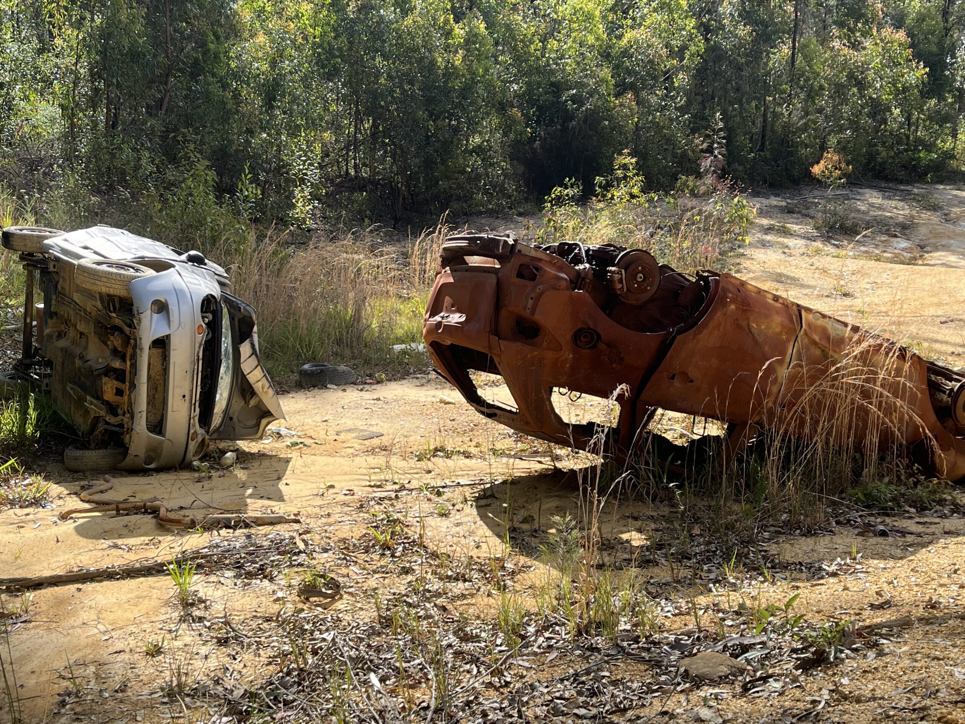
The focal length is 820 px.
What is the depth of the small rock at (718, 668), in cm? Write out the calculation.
Opposite edges: (679, 666), (748, 666)
Physical size ≈ 23.2 cm
Size in pixels = 748 - 679 = 69 px
Distance from the camera = focal length * physical size / size in pixels = 820 * 23.2 / 69 = 275.7 cm
